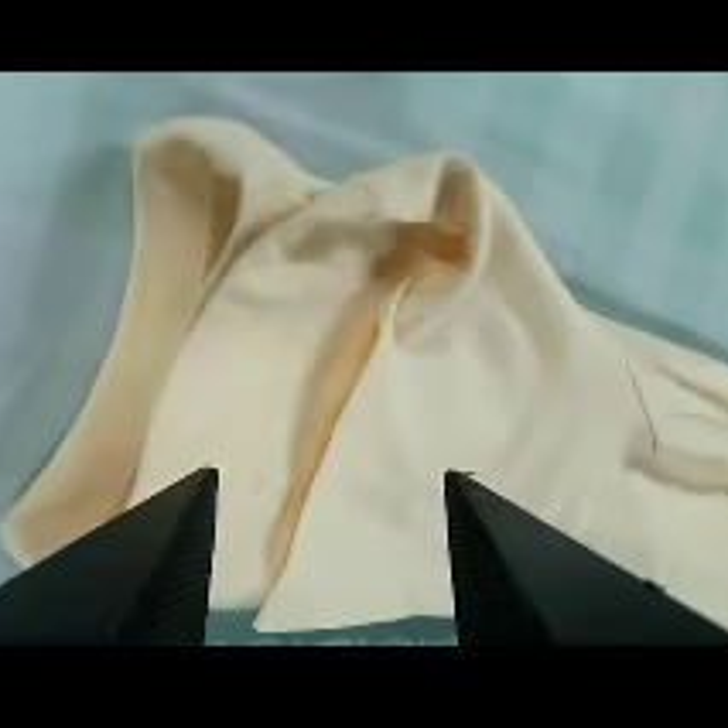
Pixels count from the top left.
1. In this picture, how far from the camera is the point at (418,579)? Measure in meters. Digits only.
0.356
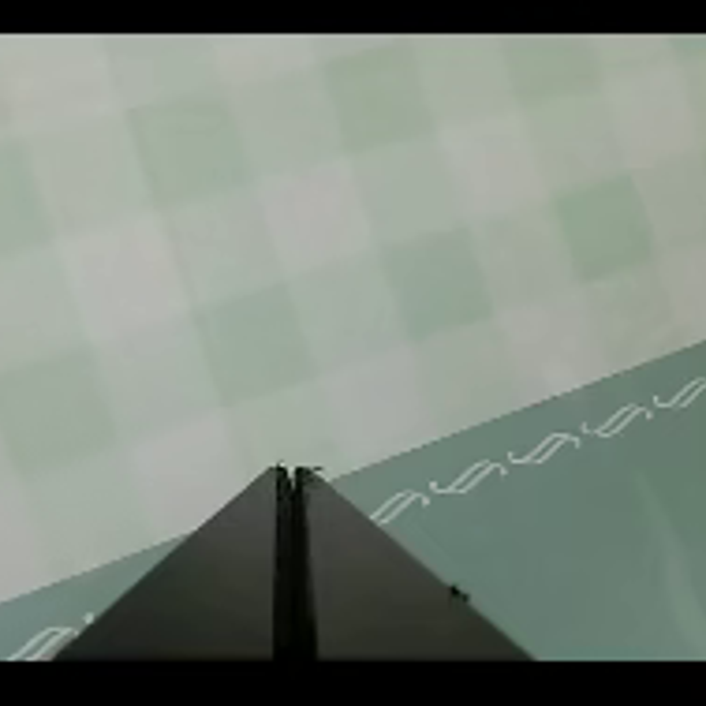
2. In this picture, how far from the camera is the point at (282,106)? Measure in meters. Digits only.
0.349
